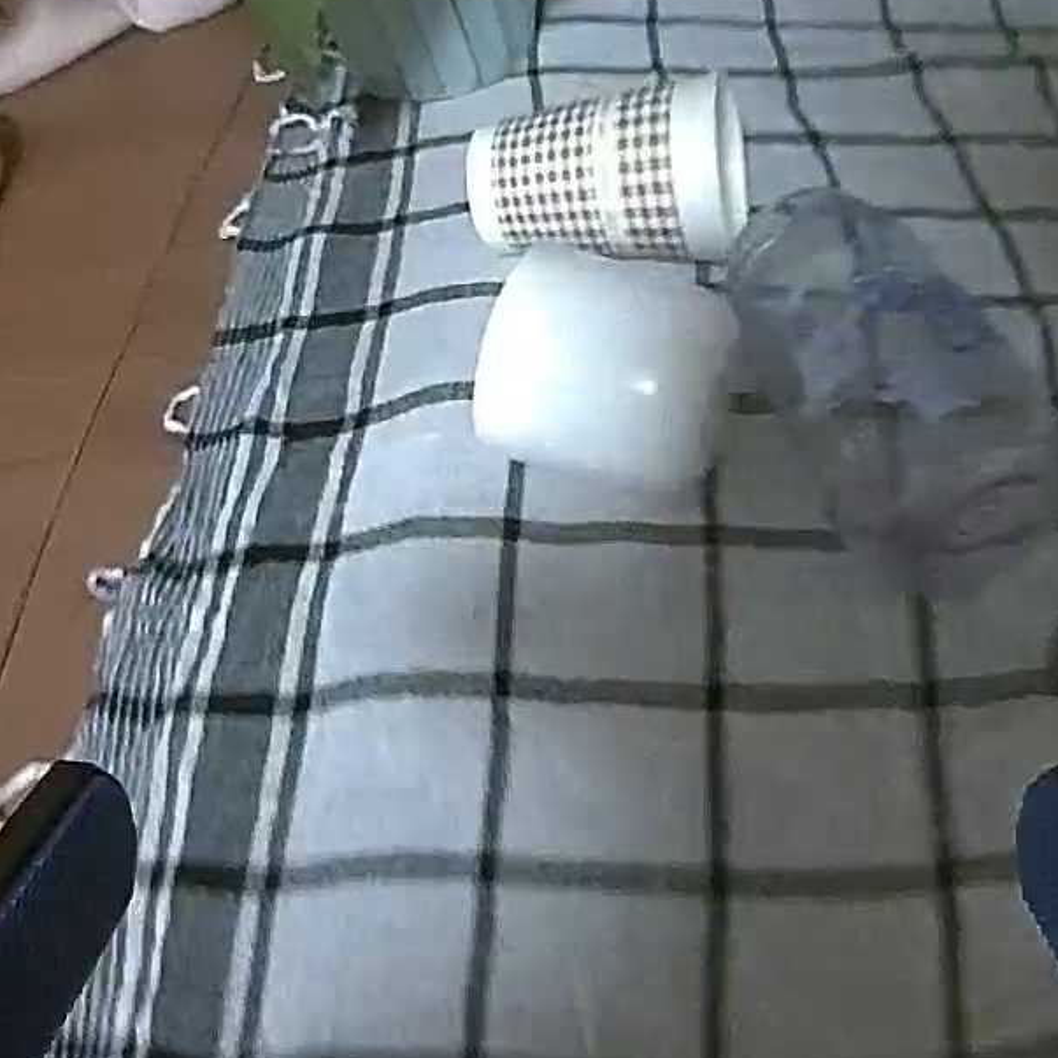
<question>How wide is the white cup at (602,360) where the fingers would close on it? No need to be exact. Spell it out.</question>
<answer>seven centimetres</answer>
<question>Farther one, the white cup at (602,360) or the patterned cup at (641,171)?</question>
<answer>the patterned cup</answer>
